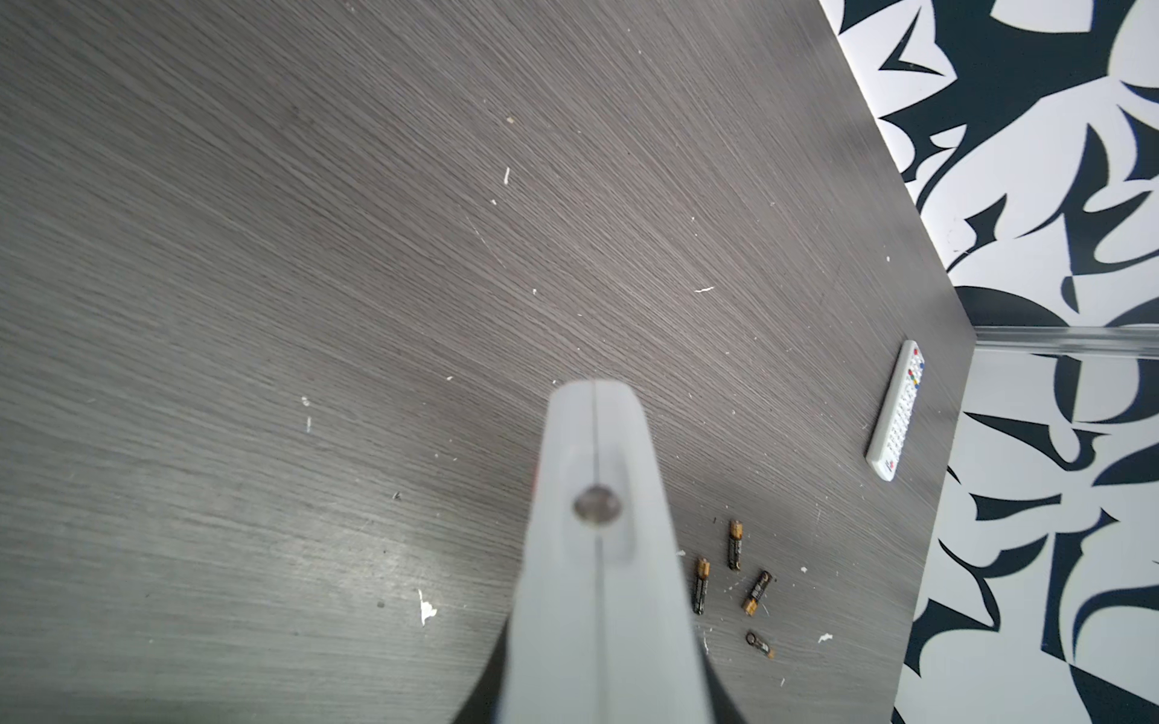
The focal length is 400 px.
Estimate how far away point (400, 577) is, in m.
0.23
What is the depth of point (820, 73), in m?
0.43
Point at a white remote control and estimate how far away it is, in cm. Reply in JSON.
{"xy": [883, 456], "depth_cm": 51.5}
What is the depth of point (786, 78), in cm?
40.0
